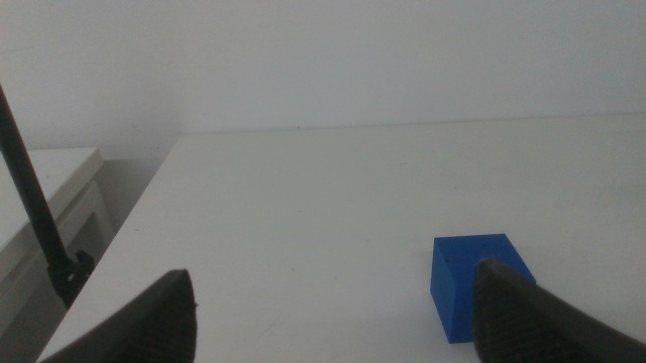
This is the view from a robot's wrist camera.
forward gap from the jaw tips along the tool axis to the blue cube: 0.17 m.
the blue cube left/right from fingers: 0.09 m right.
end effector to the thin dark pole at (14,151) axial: 0.30 m.
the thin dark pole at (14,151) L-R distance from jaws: 0.28 m left.
